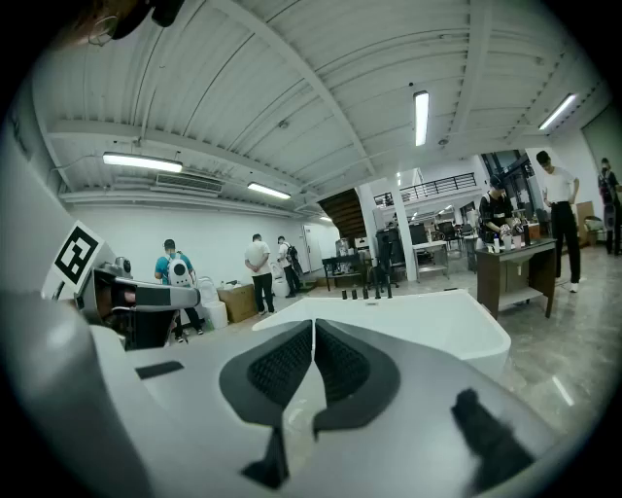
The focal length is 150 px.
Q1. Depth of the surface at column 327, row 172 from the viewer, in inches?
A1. 134.6

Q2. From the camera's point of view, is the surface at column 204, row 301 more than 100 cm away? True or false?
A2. true

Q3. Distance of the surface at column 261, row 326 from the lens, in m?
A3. 1.081

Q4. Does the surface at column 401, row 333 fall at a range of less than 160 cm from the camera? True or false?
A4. true

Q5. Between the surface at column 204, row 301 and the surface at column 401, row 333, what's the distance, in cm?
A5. 336.3

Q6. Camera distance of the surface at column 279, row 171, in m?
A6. 2.975

